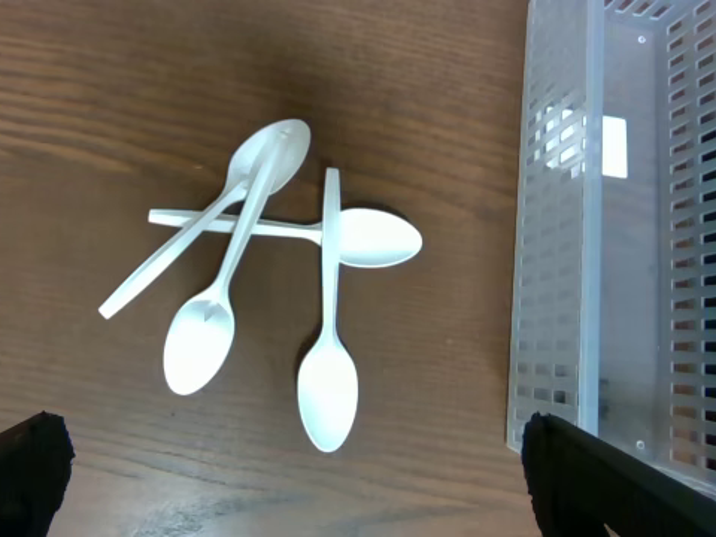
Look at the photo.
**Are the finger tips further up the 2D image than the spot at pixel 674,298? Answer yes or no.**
No

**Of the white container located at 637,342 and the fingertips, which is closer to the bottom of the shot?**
The fingertips

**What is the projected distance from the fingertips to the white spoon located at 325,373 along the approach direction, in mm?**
158

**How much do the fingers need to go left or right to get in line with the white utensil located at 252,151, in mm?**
23 to the left

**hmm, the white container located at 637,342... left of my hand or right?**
right

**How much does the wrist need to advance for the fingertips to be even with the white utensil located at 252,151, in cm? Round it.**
23

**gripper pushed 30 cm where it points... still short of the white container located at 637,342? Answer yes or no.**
No

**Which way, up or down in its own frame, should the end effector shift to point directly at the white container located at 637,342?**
down

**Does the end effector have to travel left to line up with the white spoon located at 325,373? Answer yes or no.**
No

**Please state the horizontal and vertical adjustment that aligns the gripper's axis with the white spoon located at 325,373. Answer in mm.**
21 to the right, then 108 down

